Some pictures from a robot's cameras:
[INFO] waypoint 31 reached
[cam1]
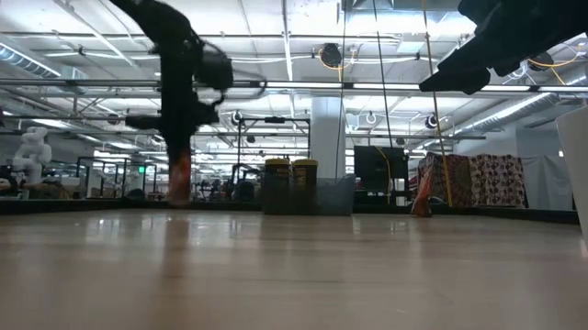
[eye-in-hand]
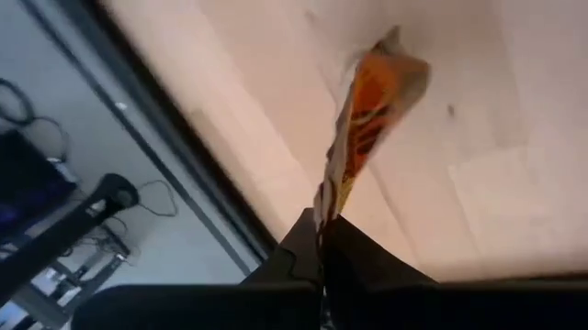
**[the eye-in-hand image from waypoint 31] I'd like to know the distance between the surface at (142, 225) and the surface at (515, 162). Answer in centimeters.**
191.1

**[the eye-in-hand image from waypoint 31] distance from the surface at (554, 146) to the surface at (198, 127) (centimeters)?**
22.9

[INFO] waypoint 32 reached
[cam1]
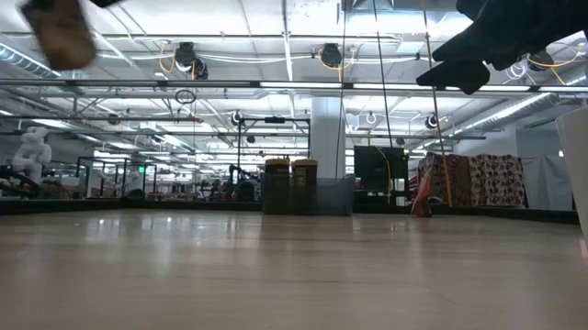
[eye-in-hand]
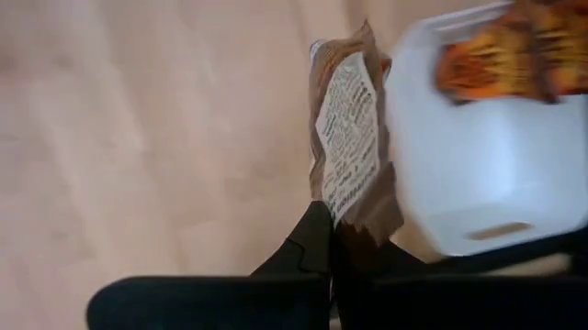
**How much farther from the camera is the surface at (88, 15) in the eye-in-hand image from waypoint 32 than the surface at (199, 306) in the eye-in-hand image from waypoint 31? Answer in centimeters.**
25.2

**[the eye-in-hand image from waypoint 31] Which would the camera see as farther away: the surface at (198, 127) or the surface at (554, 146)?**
surface at (198, 127)

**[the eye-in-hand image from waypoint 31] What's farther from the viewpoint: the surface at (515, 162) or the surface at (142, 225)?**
surface at (142, 225)

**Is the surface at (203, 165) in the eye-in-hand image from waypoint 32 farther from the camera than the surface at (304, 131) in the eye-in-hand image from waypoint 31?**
Yes.

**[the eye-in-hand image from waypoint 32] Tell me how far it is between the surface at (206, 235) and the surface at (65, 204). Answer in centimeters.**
15.1

